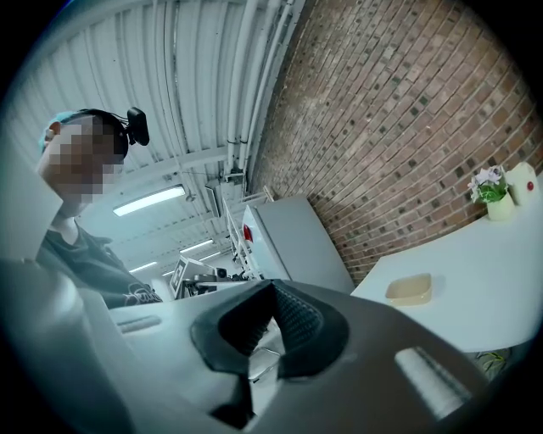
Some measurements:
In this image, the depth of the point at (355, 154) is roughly 2 ft.
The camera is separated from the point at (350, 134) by 2 ft.
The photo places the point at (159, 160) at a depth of 5 ft.
